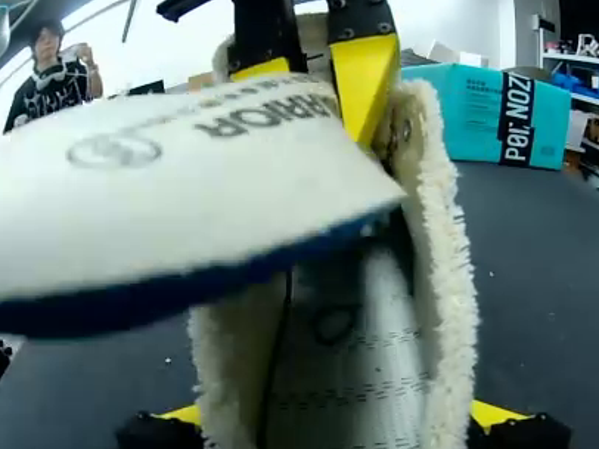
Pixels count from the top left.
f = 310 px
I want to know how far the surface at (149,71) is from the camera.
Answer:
282.0 centimeters
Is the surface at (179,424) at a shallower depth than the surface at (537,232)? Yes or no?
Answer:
yes
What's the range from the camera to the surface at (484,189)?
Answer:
30.1 centimeters
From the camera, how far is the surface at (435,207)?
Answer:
8.5 centimeters
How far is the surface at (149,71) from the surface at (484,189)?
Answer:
355.3 centimeters
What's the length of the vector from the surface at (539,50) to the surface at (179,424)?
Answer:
426.5 centimeters
